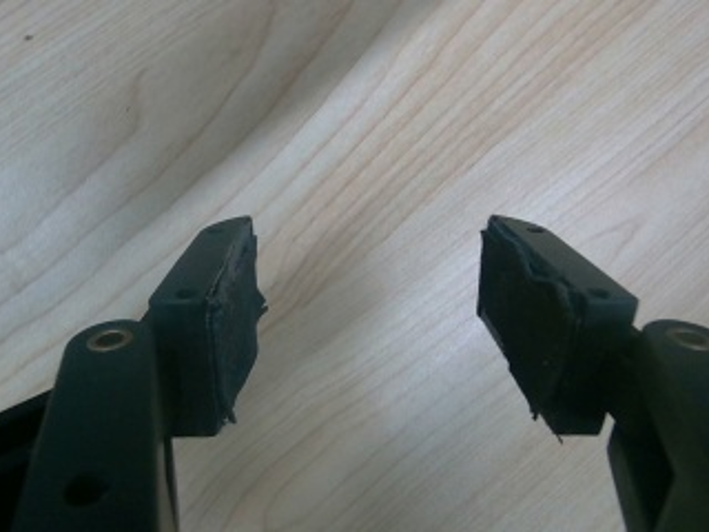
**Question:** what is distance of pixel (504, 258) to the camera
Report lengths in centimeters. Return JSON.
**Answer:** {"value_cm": 9.9}

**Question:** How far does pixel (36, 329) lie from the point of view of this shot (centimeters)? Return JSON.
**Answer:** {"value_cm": 13.6}

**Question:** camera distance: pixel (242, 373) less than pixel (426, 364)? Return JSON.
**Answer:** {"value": true}

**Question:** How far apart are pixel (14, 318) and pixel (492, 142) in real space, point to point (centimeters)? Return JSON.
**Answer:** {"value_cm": 15.5}

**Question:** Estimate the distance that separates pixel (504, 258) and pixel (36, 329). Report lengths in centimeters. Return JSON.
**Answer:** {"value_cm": 13.0}

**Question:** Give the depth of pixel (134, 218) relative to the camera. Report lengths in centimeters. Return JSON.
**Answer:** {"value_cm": 14.1}

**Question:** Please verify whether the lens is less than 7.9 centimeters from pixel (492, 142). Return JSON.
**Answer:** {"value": false}

